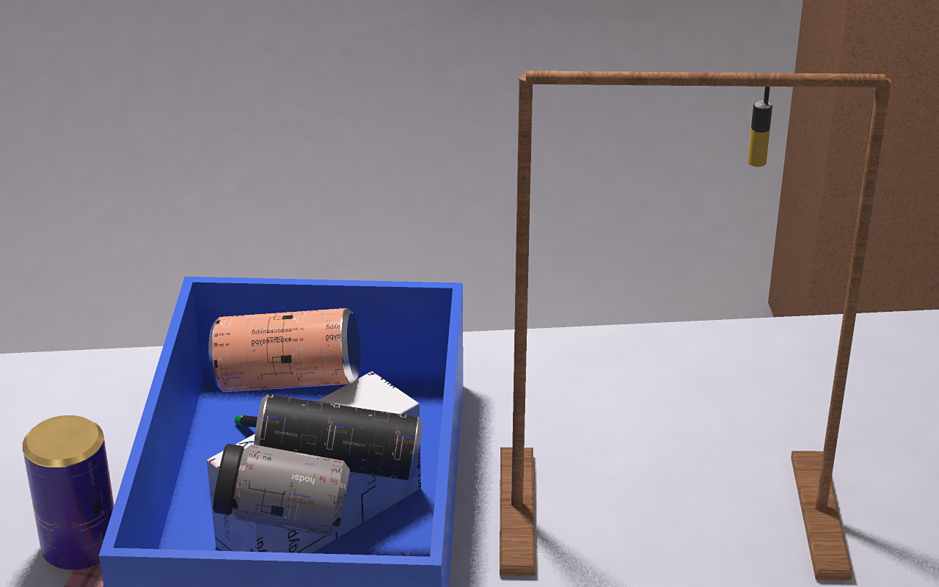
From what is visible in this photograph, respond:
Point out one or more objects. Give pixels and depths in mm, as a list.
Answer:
- can (69,489): 1460 mm

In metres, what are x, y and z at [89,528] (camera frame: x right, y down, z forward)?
(-0.316, 0.196, 1.490)

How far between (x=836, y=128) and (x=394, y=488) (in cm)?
132.7

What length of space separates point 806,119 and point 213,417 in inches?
55.76

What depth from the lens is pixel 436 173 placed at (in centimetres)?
349.0

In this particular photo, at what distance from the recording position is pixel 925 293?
2857 mm

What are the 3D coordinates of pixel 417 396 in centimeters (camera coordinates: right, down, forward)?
(-5.0, 9.9, 170.9)

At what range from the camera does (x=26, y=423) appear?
1681 millimetres

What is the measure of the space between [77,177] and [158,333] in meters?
0.570

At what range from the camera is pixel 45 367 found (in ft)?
5.751

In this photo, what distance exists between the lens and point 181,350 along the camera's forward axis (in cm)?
161.5

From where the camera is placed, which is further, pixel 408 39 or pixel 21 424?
pixel 408 39

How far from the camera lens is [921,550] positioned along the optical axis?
1.537m

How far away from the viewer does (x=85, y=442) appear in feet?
4.803

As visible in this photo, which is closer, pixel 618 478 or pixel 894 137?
pixel 618 478

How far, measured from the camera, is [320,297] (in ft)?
5.464

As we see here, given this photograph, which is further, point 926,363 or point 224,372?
point 926,363

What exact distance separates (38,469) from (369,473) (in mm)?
268
